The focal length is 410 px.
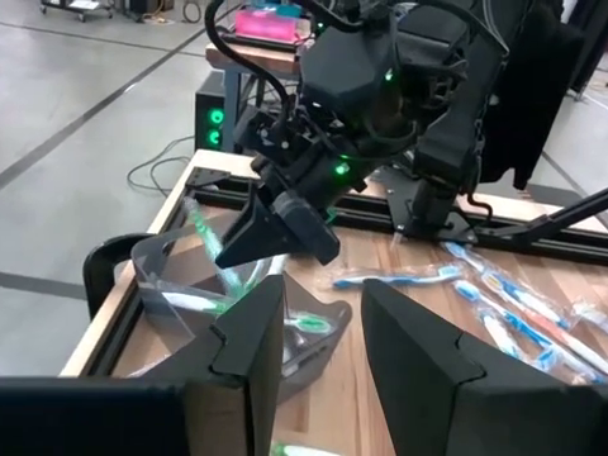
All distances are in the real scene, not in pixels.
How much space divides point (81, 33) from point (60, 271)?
13.121 feet

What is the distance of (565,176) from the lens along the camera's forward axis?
9.885ft

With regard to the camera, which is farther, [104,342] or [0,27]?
[0,27]

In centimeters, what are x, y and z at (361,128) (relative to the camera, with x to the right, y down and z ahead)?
(4.2, -7.3, 30.4)

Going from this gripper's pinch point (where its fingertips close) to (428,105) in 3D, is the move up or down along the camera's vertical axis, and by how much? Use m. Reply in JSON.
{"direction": "up", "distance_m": 0.117}

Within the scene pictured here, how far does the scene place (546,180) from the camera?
290.4 centimetres

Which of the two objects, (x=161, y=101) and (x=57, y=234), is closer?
(x=57, y=234)

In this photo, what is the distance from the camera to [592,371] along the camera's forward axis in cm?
45.7

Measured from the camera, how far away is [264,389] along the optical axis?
0.237ft

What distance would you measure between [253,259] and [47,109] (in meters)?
3.148

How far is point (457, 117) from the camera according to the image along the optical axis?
54.1 centimetres

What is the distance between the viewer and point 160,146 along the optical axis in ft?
8.558

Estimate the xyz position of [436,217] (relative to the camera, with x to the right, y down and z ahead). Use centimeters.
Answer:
(19.7, -1.6, 62.0)

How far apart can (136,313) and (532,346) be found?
0.451m

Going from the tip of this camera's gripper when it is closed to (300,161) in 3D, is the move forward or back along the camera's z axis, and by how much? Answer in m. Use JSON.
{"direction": "forward", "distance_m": 0.220}

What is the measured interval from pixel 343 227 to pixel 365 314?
1.743ft

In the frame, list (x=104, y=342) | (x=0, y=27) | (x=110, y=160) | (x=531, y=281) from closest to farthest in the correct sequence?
(x=104, y=342) → (x=531, y=281) → (x=110, y=160) → (x=0, y=27)

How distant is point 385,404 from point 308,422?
0.309 m

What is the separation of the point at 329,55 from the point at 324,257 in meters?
0.144

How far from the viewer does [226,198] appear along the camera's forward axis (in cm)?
61.7

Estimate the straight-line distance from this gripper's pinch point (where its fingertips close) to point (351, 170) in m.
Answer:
0.237

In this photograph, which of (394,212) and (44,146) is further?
(44,146)

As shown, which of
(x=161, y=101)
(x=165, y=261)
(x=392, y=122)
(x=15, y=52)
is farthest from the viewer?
(x=15, y=52)

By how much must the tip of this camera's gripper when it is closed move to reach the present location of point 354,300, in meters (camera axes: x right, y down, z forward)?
(0.055, 0.069, 0.393)

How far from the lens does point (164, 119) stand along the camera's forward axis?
2.978 metres

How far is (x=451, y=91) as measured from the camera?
0.336 meters

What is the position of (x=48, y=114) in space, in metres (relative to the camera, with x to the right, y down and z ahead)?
(-1.771, -0.787, 2.766)
